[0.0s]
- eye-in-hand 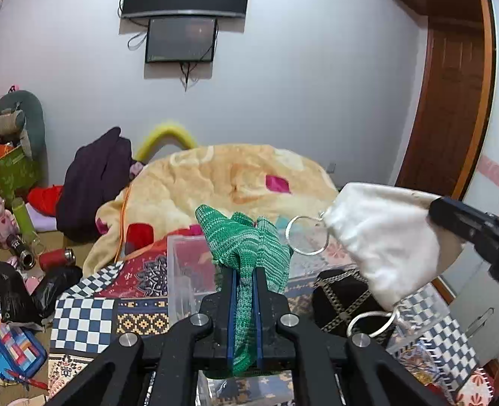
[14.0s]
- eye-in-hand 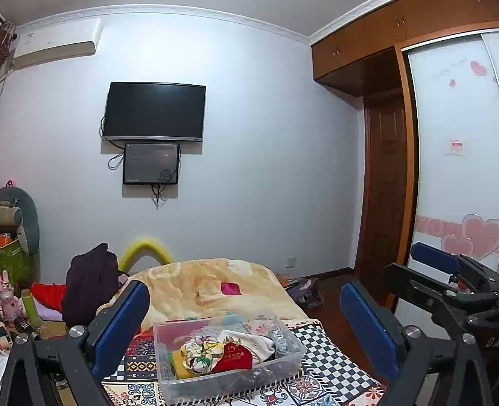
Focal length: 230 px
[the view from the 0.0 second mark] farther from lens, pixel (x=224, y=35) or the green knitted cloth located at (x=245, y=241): pixel (x=224, y=35)
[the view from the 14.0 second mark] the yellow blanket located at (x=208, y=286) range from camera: 90.4 cm
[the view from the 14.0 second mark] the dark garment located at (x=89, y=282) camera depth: 75.2 cm
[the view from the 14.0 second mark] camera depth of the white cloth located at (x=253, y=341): 36.5 cm
